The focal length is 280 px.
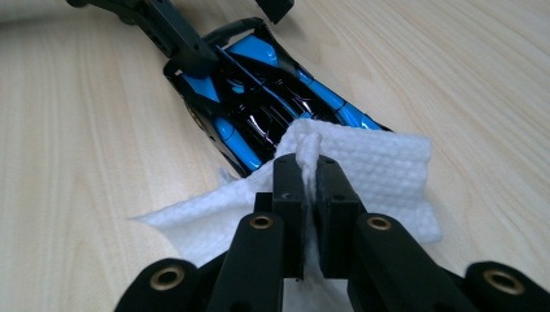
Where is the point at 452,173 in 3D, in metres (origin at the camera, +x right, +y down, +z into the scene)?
(0.091, 0.009, 0.144)

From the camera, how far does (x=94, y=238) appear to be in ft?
0.465

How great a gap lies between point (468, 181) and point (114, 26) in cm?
28.1

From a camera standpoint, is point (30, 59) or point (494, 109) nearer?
point (494, 109)

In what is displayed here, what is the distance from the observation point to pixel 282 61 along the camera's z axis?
15.8 centimetres

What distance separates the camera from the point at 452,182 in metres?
0.142

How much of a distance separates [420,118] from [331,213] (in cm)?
12.5

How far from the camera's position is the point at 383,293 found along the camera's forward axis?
0.165ft

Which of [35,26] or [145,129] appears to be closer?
[145,129]

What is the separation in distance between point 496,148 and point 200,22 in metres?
0.223

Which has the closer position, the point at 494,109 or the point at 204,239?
the point at 204,239

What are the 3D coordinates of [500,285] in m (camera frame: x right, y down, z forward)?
(0.040, 0.023, 0.050)

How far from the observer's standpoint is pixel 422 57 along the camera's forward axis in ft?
0.620

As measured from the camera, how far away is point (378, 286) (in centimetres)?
5.2

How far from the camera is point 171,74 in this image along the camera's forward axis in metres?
0.154

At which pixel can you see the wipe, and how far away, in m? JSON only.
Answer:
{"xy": [363, 170], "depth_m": 0.093}

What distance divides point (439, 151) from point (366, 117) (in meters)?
0.049

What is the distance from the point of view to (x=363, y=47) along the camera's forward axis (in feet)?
0.652
